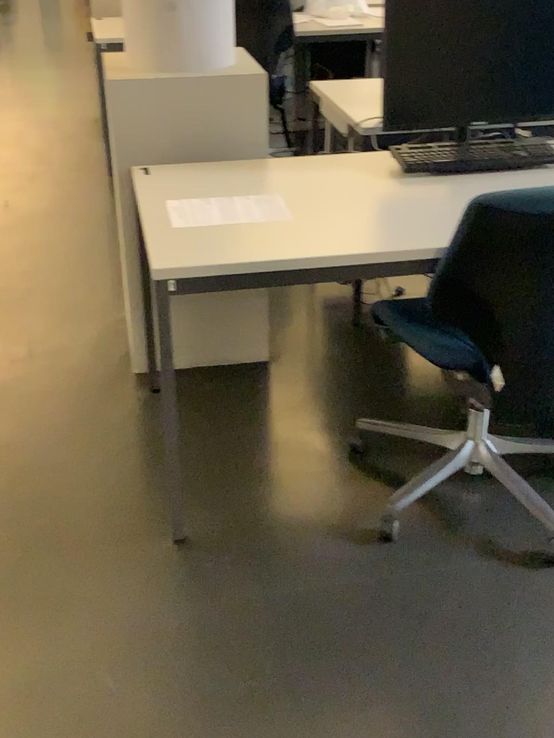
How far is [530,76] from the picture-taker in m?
2.52

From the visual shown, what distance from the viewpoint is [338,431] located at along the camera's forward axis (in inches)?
107

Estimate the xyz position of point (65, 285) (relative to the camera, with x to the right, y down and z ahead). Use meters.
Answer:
(-0.86, -0.34, 3.68)

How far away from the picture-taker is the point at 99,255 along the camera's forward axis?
392 cm

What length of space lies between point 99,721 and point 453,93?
1.80 m

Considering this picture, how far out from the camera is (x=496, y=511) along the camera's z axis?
2.36 meters

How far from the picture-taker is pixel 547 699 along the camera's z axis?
183 centimetres

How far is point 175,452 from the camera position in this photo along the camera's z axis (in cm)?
258

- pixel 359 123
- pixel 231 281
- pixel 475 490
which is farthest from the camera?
pixel 359 123

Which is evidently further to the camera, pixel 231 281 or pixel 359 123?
pixel 359 123

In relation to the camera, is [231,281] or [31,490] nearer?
[231,281]

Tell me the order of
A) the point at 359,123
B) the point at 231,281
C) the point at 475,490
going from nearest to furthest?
the point at 231,281
the point at 475,490
the point at 359,123

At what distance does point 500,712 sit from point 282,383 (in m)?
1.36

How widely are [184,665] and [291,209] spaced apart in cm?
110

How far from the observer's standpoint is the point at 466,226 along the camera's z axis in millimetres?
1929

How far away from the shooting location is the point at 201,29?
263 cm

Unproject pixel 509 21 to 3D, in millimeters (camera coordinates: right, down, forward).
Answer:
(632, -949, 2452)

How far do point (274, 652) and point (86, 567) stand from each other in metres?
0.52

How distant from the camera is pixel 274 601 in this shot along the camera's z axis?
2.08 metres

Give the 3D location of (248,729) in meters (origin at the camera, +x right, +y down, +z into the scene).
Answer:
(-0.05, 0.69, 1.77)

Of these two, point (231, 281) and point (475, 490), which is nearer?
point (231, 281)

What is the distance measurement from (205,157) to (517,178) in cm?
90

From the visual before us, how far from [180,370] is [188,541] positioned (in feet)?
2.68
